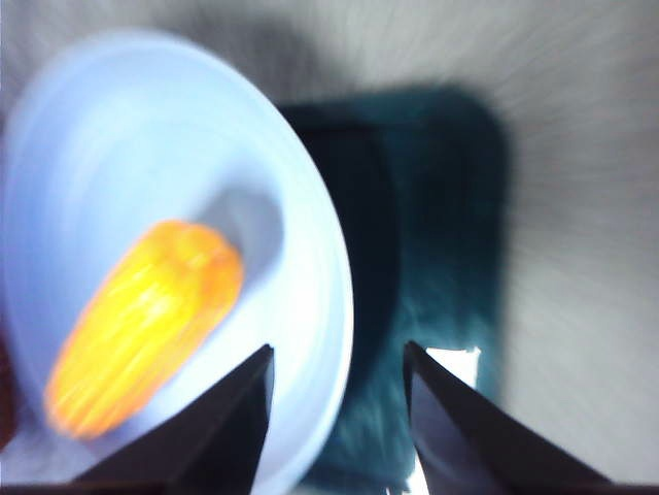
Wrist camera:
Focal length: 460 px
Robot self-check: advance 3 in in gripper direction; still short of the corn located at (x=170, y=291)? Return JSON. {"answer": false}
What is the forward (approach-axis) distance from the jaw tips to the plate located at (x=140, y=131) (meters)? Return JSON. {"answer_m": 0.113}
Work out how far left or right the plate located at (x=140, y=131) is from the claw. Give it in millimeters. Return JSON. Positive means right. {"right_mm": -91}
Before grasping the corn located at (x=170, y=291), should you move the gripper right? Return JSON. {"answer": false}
